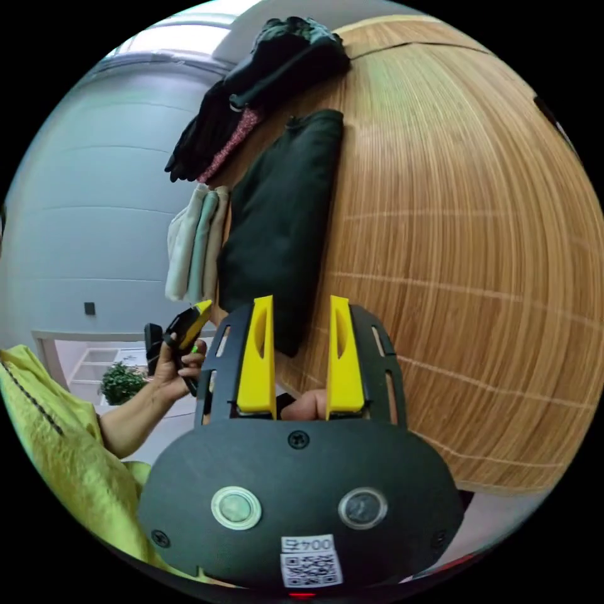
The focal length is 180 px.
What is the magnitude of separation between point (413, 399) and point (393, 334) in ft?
0.219

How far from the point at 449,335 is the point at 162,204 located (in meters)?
1.921

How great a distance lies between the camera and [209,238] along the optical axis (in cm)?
51.3

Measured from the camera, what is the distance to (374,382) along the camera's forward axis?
68 millimetres

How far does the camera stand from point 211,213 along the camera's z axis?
493 mm

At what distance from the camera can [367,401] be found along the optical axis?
0.062 meters

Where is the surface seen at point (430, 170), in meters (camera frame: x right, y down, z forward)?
(0.126, -0.137, 0.115)

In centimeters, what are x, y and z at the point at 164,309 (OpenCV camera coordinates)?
(-127.8, 0.8, 131.7)

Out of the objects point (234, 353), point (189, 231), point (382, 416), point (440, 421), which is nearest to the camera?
point (382, 416)

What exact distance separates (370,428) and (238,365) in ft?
0.195

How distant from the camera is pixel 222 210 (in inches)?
20.29

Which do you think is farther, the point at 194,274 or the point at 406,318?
the point at 194,274

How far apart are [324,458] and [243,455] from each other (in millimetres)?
24

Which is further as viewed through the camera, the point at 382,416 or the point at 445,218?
the point at 445,218

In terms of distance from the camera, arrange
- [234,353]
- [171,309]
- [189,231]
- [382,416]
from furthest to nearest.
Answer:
[171,309]
[189,231]
[234,353]
[382,416]

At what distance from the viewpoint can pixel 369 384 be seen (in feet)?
0.221

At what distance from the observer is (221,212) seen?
515mm

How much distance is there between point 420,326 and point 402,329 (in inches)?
0.69

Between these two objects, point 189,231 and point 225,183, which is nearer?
point 189,231

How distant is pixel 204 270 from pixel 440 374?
630 millimetres

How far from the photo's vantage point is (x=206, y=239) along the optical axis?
1.653ft

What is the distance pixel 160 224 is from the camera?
112.8 centimetres

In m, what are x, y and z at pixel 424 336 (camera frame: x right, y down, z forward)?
(0.106, 0.024, 0.132)
